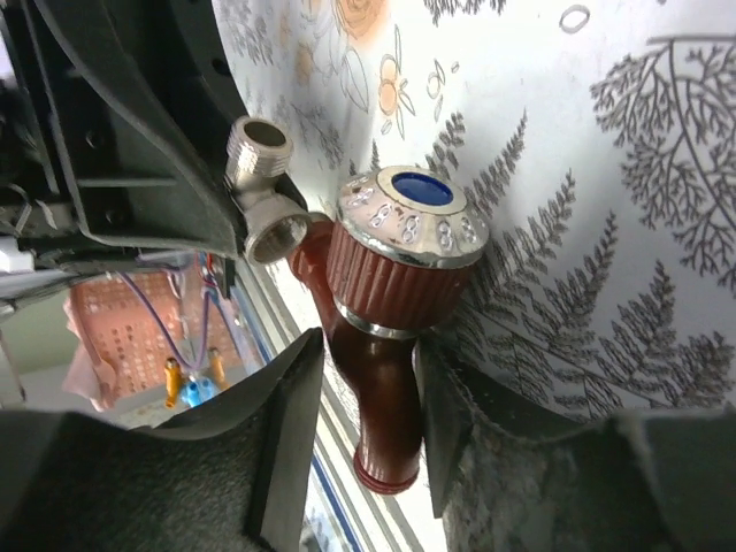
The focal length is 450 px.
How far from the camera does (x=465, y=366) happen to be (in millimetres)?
106

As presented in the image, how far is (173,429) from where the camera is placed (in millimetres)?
67

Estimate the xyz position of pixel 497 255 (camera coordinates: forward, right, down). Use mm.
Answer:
(116, 32, -7)

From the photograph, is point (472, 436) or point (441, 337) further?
point (441, 337)

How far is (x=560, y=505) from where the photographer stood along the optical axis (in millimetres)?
44

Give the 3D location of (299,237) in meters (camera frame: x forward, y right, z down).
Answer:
(0.163, -0.026, -0.016)

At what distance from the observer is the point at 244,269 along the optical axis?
36.3cm

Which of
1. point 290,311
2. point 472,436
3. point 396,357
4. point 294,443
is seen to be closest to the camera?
point 472,436

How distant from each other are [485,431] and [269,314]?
0.267 m

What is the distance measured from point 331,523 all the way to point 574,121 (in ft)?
0.878

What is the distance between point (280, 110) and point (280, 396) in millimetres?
182

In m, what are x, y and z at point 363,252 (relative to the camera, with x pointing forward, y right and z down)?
(0.105, -0.002, -0.007)

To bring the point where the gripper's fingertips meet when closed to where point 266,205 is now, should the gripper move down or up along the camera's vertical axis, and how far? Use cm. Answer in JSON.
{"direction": "up", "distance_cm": 4.3}

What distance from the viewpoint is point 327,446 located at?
0.260 metres

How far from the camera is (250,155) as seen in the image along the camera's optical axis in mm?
141

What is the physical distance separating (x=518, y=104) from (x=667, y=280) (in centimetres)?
5.0

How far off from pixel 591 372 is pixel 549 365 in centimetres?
1.1

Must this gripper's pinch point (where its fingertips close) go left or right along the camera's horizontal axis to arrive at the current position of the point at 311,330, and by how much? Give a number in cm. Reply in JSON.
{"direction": "left", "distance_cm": 1.8}

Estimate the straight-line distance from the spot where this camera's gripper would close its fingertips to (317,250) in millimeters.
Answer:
37

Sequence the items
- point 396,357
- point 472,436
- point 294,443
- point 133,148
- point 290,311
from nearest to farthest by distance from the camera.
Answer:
point 472,436, point 294,443, point 396,357, point 133,148, point 290,311

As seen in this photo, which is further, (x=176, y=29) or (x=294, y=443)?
(x=176, y=29)

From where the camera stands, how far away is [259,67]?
24.7 cm

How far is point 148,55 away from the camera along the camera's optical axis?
183mm

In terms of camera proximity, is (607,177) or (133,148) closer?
(607,177)

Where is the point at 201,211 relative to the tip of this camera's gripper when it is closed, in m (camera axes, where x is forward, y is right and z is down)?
(0.004, -0.057, -0.042)

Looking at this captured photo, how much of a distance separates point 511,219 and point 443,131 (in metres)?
0.034

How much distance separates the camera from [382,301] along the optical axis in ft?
0.365
